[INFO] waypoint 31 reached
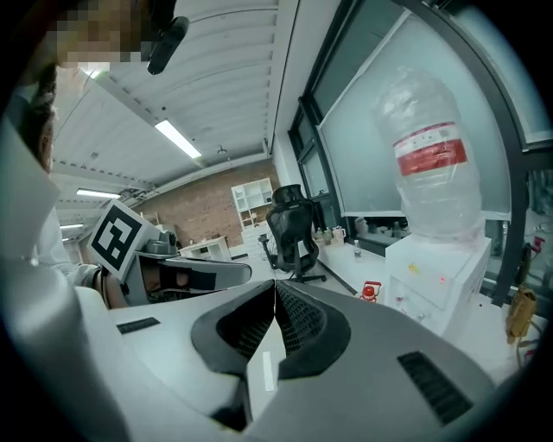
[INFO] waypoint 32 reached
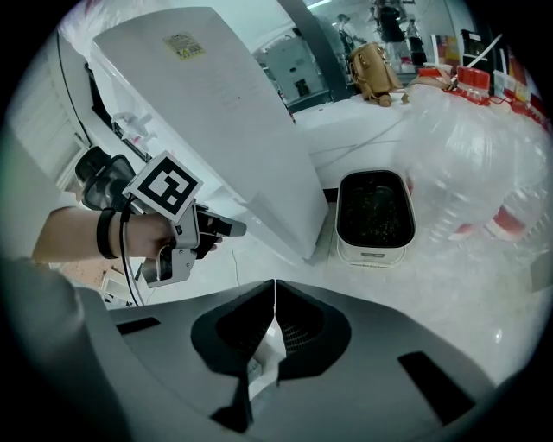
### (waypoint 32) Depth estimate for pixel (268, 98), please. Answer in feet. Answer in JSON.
{"result_ft": 0.8}

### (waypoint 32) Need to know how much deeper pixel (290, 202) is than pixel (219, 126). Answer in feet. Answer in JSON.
{"result_ft": 0.6}

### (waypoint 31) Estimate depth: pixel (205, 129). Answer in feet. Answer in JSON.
{"result_ft": 6.5}

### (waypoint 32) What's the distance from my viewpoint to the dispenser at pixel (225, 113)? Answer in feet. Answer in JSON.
{"result_ft": 0.6}

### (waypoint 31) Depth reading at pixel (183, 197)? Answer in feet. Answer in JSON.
{"result_ft": 10.3}

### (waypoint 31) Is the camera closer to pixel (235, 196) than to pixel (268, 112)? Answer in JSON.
{"result": false}

